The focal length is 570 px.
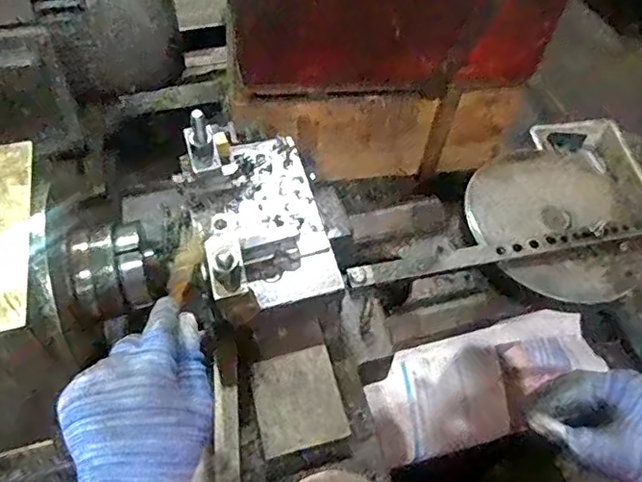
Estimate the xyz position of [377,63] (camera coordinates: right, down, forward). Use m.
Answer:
(0.064, -0.201, 0.626)

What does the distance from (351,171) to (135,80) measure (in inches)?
11.55

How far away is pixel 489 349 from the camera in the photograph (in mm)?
630

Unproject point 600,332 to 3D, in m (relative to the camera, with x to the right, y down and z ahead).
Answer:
(0.326, 0.105, 0.675)

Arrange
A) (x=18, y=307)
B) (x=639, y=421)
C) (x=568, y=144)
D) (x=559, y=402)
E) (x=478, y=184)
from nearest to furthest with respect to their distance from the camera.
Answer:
(x=18, y=307) → (x=639, y=421) → (x=559, y=402) → (x=478, y=184) → (x=568, y=144)

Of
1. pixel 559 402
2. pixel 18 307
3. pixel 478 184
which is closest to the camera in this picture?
pixel 18 307

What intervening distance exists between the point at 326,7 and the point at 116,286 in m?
0.34

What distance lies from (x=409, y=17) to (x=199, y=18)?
0.58m

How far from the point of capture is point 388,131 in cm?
70.9

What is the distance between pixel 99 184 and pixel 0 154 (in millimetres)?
269

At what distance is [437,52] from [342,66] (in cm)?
10.7

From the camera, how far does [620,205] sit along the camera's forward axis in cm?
62.3

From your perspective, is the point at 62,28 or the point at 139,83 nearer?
the point at 62,28

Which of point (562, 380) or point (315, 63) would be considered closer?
point (562, 380)

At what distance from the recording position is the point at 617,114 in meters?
2.28

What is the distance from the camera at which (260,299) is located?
1.529 ft

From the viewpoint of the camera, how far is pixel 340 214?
1.927ft

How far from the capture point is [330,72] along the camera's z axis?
0.63 m

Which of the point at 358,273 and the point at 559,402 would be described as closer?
the point at 559,402

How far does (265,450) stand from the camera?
0.45 meters

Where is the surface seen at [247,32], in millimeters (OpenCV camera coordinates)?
(-77, -220, 581)

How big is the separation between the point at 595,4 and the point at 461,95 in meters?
2.07

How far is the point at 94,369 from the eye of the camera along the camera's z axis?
1.084ft
